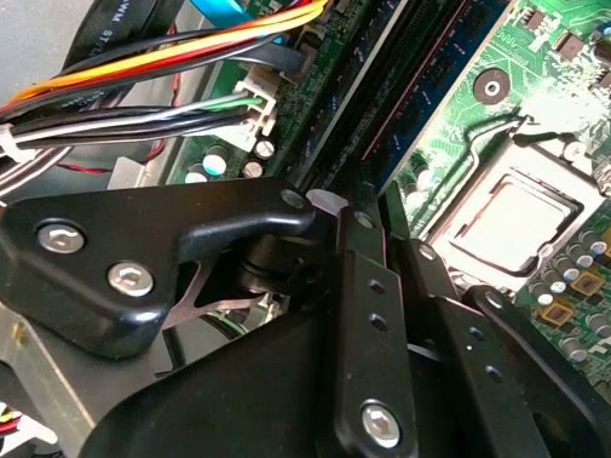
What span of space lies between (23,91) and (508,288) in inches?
6.91

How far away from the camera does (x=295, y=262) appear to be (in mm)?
114

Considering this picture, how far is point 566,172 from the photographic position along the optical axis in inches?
6.46

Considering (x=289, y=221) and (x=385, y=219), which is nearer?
(x=289, y=221)

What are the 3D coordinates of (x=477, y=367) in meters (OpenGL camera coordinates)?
(0.031, -0.025, -0.085)

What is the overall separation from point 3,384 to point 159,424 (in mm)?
41

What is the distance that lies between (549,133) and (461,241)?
0.049 metres

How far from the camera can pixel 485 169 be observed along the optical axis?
165mm

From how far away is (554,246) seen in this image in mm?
178

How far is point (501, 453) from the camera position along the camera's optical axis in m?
0.069

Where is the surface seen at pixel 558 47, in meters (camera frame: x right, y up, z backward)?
(0.079, 0.057, -0.145)

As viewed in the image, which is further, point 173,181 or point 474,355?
point 173,181

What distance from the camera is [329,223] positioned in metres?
0.125

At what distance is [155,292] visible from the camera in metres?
0.074

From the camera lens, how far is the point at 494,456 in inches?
2.71

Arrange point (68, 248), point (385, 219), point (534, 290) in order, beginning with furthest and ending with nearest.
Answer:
point (534, 290), point (385, 219), point (68, 248)

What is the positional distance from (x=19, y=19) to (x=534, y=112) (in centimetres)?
17.7

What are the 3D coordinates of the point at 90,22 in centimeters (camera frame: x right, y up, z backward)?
(-4.4, 4.2, -9.9)

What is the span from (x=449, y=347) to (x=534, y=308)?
0.129 meters

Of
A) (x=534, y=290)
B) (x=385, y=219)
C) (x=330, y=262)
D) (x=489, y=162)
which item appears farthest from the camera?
(x=534, y=290)

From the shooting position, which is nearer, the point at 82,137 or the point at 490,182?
the point at 82,137

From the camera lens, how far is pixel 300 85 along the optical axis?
0.500ft
